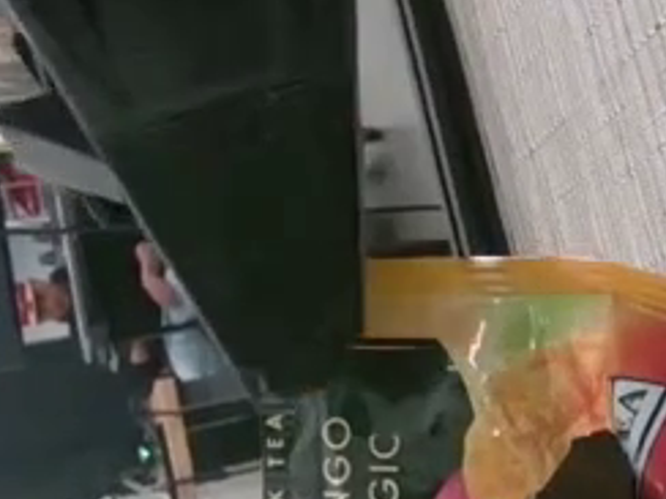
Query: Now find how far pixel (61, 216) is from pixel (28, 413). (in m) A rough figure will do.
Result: around 0.54 m
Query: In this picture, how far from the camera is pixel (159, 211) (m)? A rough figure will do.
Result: around 0.11 m
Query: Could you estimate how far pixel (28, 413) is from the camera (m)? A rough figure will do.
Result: around 2.59 m
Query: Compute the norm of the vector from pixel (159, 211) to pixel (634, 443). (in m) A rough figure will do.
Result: around 0.06 m
